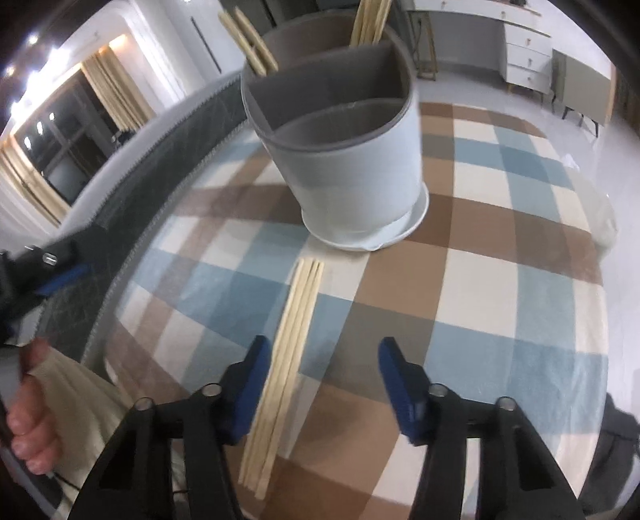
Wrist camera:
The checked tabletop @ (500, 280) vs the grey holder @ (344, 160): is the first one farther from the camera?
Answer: Yes
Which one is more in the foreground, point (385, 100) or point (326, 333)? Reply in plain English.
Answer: Going with point (385, 100).
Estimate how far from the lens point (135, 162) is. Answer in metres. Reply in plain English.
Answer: I'd say 0.452m.
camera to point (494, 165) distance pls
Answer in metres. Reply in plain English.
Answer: Around 0.210m.
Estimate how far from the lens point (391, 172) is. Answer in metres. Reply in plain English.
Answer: 0.136m.
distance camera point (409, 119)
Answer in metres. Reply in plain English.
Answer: The camera is 0.110m from point (409, 119).
